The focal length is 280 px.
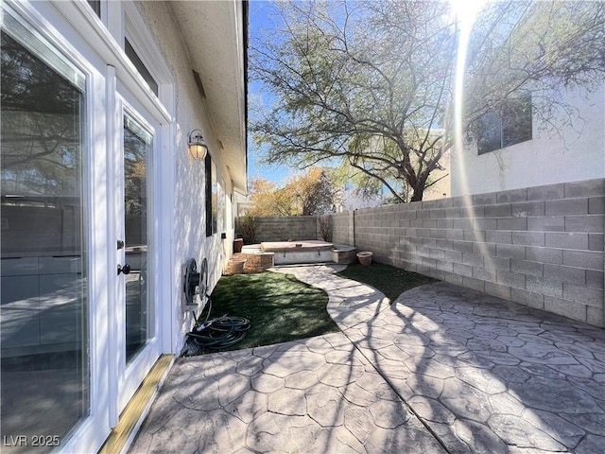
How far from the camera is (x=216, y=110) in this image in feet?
14.8

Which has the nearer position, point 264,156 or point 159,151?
point 159,151

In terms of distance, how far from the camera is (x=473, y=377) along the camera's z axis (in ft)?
7.25

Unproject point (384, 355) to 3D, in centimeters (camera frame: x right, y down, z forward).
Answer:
(78, 123, 264)

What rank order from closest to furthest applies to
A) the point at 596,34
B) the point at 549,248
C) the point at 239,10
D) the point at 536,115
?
the point at 239,10 → the point at 549,248 → the point at 596,34 → the point at 536,115

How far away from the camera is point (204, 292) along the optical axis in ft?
12.9

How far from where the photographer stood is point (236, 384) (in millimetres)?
2203

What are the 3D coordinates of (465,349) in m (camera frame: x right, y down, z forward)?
(1.60, 1.20, 2.70)

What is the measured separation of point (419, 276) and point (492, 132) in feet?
18.4

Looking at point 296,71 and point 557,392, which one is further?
point 296,71

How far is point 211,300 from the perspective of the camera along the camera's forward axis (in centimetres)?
455

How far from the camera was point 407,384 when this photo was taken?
2154 millimetres

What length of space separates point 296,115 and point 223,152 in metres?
2.07

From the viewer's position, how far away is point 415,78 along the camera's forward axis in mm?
5566

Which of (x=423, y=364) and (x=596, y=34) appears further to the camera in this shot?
(x=596, y=34)

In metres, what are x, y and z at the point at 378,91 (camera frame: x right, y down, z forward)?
(1.72, -3.07, 6.23)

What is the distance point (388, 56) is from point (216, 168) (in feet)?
13.4

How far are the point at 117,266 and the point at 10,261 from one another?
1.98 feet

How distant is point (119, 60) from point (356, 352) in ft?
9.60

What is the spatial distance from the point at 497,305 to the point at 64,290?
4.85 m

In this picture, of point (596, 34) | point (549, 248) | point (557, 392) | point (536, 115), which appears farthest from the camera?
point (536, 115)

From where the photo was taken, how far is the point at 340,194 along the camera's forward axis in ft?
62.4

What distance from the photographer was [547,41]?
468cm
